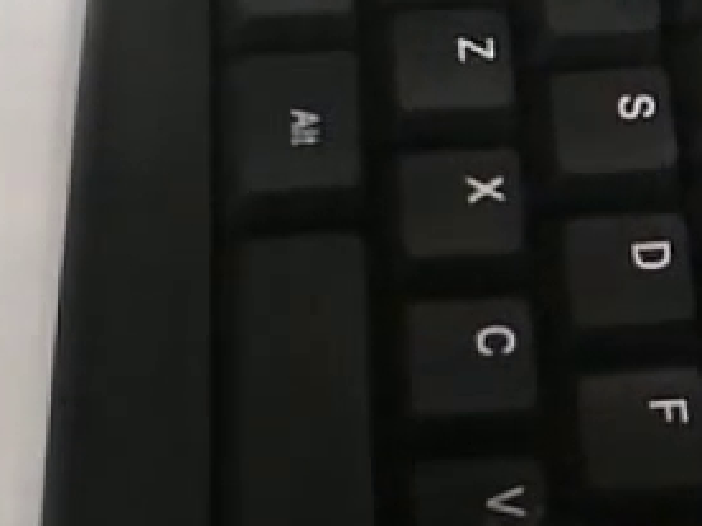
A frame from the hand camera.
Is the gap between the camera and the spot at (606, 77) smaller than 33 centimetres?
Yes
Quick one: depth of the spot at (286, 387)? I need it in centimeters. Round it.
14 centimetres
Pick the nearer of the spot at (16, 222) and the spot at (316, 321).
The spot at (316, 321)
Say the depth of the spot at (563, 481). I need it in centimeters. Round it.
14 centimetres
I'd like the distance from the camera to the spot at (192, 92). I need it in centimeters. Round it.
16 centimetres
What's the camera depth reading for the spot at (596, 100)? I need it in centimeters. Round it.
15 centimetres
